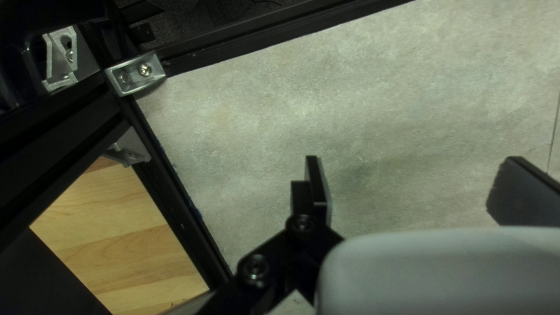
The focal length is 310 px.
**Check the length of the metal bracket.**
3.4cm.

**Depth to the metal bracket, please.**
21.2cm.

